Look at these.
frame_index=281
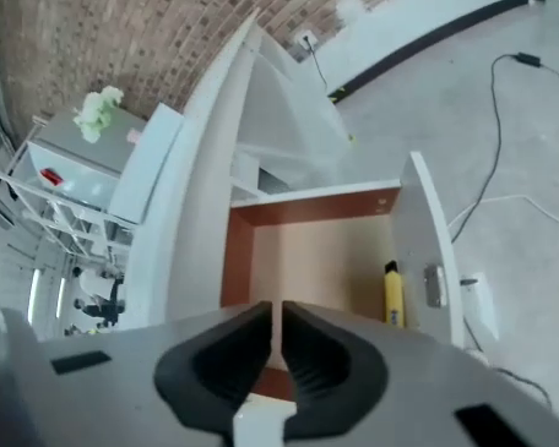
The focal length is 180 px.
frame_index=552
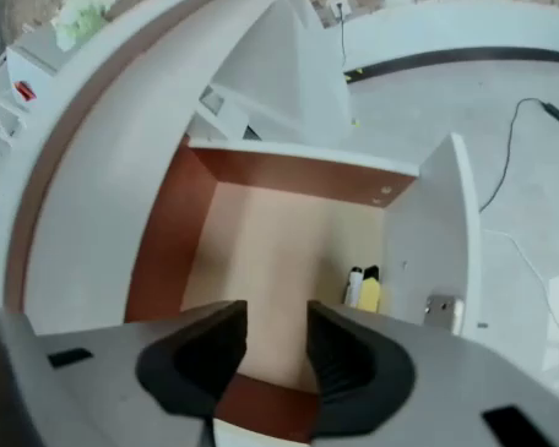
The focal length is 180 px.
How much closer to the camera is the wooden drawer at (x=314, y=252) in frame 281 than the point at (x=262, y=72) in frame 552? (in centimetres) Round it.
22cm

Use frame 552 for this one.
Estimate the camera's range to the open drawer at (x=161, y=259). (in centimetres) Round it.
~20cm

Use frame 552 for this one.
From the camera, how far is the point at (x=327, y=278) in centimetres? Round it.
~24cm

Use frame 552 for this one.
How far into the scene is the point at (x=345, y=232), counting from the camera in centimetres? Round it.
~25cm

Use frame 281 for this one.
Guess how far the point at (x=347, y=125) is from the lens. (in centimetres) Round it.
~100cm

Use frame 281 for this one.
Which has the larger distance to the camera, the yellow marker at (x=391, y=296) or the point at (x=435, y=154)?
the point at (x=435, y=154)

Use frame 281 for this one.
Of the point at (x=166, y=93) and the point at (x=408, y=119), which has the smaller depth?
the point at (x=408, y=119)

